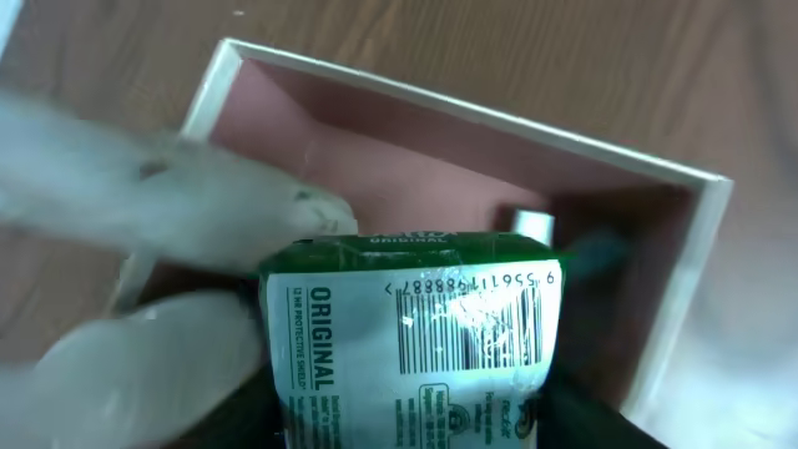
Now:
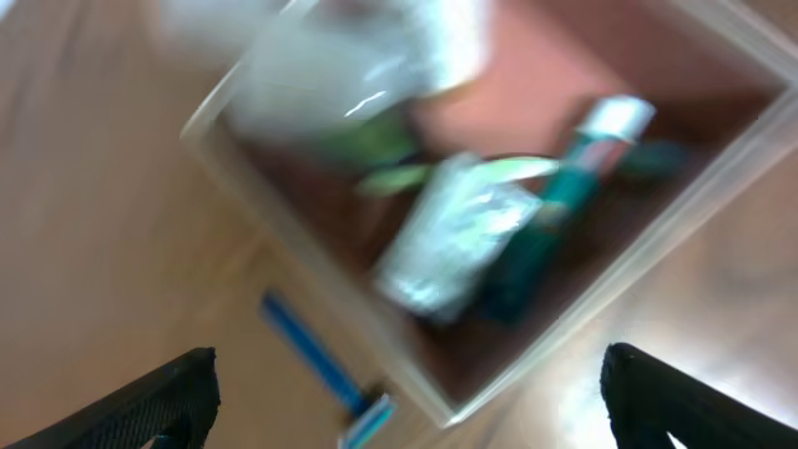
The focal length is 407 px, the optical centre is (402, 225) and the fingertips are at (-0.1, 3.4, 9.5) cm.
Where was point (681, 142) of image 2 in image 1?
[611, 232]
